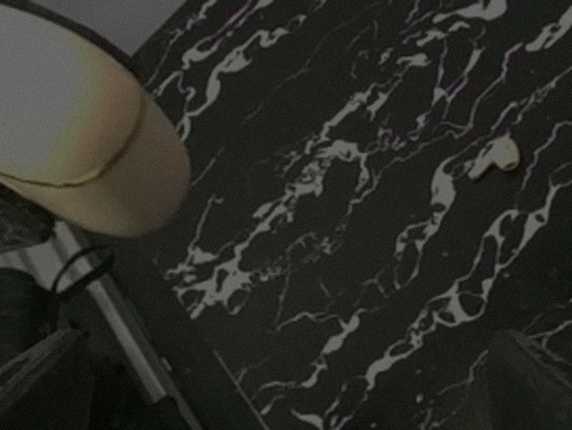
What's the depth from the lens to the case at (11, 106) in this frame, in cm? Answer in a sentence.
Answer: Relative to the camera, the case at (11, 106) sits at a depth of 12.0 centimeters.
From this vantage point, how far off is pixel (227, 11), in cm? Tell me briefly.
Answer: Along the camera's viewing axis, pixel (227, 11) is 67.2 centimeters out.
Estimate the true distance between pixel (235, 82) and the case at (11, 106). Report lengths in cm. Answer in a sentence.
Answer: The vector from pixel (235, 82) to the case at (11, 106) has a length of 51.7 centimeters.
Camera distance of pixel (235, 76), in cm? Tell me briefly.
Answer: The distance between the lens and pixel (235, 76) is 63.4 centimeters.
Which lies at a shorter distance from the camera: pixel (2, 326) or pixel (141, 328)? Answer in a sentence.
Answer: In this photo, of pixel (2, 326) and pixel (141, 328), the one closer to the camera is pixel (2, 326).
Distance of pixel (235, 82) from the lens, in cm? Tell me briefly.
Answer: The camera's distance to pixel (235, 82) comes out to 63.0 centimeters.
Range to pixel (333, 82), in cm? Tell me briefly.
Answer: In camera coordinates, pixel (333, 82) has a depth of 58.1 centimeters.
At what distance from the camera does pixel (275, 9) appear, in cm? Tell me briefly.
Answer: Along the camera's viewing axis, pixel (275, 9) is 64.5 centimeters out.
